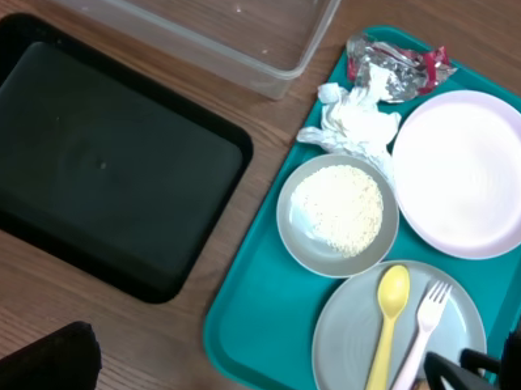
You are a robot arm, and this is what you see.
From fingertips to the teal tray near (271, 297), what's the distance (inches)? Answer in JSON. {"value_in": 14}
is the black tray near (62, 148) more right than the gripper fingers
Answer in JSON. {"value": false}
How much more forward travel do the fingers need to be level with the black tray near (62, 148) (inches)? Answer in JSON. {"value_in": 13}
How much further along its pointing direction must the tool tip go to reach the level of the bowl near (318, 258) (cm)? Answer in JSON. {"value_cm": 29}
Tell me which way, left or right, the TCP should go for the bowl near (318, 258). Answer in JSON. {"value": "right"}
